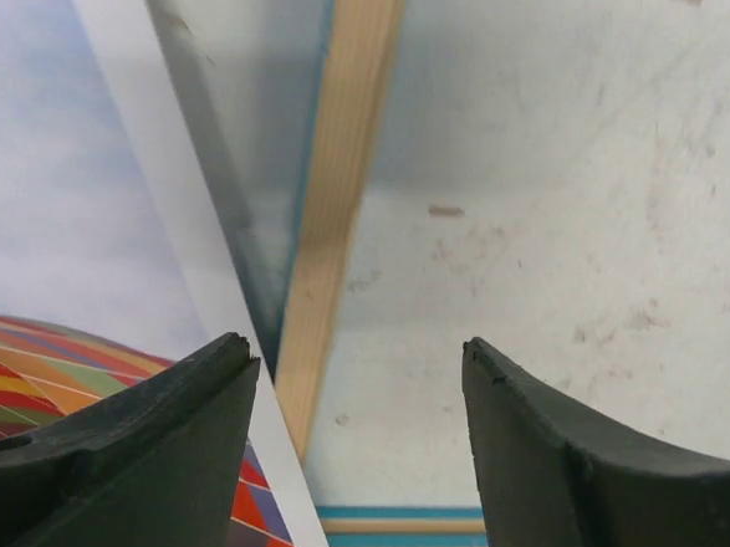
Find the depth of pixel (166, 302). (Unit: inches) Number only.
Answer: 7.3
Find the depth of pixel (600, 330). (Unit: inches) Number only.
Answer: 8.8
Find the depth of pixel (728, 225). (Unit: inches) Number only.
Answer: 7.8
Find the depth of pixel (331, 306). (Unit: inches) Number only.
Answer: 7.9
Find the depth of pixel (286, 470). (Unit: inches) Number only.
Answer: 9.9
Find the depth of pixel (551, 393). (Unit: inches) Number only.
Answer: 3.9
